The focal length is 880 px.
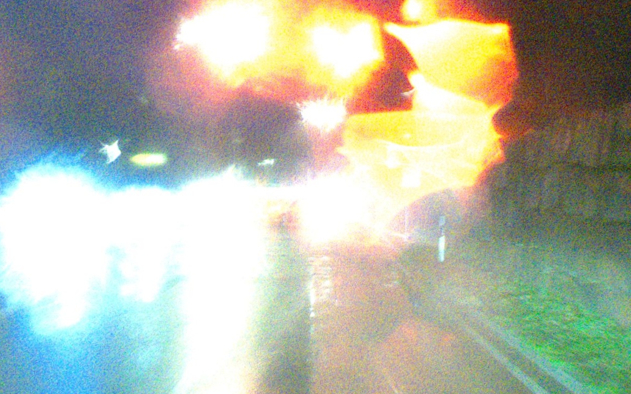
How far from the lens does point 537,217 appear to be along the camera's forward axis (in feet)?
43.8

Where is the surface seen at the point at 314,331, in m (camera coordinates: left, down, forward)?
(0.00, 1.48, 10.13)

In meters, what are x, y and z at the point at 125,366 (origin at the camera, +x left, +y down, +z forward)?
(1.67, 1.42, 7.76)

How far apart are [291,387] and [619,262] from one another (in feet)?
14.5

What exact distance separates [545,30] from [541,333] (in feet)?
52.0

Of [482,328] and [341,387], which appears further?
[482,328]

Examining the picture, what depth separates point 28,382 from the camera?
7236mm

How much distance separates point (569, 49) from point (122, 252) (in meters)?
21.7

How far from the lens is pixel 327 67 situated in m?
28.6

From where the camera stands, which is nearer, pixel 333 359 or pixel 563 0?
pixel 333 359

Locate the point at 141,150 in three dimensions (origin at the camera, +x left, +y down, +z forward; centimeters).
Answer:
(750, -191, 3803)

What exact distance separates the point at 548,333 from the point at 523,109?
24.3 m

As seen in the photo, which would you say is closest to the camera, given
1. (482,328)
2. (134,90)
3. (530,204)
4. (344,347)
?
(344,347)

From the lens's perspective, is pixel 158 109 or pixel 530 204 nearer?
pixel 530 204

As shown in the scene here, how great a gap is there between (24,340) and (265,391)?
3.29 m

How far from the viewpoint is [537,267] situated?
13006 millimetres

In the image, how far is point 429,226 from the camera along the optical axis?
28598 millimetres

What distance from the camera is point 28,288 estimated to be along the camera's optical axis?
13935 millimetres

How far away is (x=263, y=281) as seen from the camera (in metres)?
16.2

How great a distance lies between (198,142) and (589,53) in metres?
18.8

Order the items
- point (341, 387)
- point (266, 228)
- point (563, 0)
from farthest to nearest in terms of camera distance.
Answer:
point (266, 228) > point (563, 0) > point (341, 387)

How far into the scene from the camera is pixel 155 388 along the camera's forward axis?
709 cm

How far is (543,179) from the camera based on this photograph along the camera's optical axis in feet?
43.6
